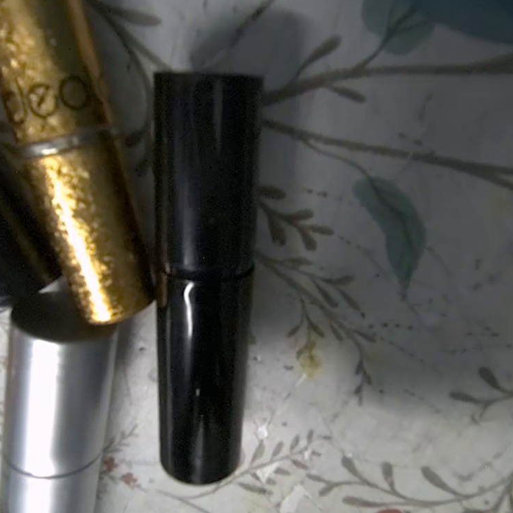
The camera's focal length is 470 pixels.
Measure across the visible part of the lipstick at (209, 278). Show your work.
True span ≈ 1.9 cm
Edges: (157, 277), (251, 280)
Span in pixels = √((251 − 157)² + (280 − 277)²) = 94 px
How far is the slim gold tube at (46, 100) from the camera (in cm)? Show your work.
True span ≈ 1.8 cm
Edges: (7, 112), (104, 84)
Span in pixels = √((104 − 7)² + (112 − 84)²) = 101 px
Distance = focal length × true span / span in pixels = 470 × 1.8 / 101 = 8.4 cm
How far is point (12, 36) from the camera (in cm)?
7.9
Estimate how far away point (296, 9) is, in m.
0.09
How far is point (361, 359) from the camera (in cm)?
11.3
